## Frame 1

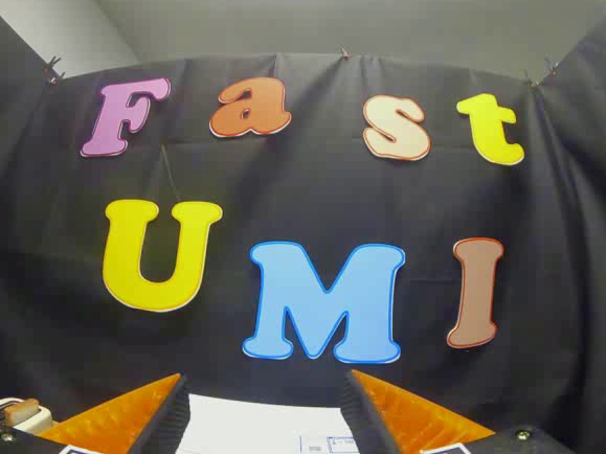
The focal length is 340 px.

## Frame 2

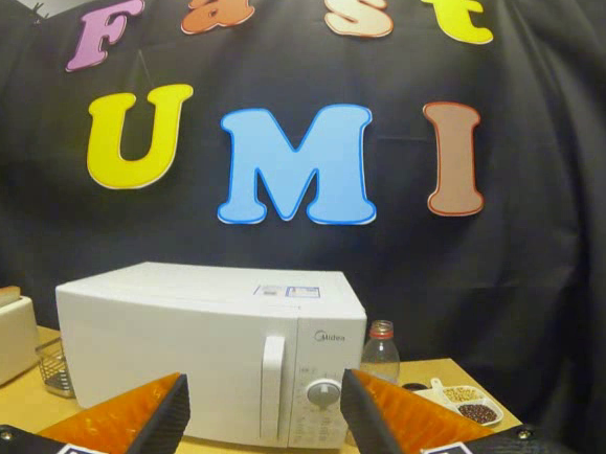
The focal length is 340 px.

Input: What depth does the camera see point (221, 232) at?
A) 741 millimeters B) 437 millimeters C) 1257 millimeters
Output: A) 741 millimeters
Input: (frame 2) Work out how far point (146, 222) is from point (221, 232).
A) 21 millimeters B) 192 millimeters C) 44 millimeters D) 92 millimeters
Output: B) 192 millimeters
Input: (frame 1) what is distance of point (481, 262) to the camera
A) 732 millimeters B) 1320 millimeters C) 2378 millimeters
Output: A) 732 millimeters
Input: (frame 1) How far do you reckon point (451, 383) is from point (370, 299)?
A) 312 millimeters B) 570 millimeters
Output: A) 312 millimeters
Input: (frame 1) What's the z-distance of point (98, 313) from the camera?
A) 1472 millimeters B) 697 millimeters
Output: B) 697 millimeters
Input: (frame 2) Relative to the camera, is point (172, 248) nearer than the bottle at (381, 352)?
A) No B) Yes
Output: A) No
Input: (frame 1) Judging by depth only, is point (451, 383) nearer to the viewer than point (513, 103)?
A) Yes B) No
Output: A) Yes
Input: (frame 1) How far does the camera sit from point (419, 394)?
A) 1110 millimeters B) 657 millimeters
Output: B) 657 millimeters
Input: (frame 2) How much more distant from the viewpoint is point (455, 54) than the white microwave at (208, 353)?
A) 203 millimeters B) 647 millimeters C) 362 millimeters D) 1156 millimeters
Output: C) 362 millimeters
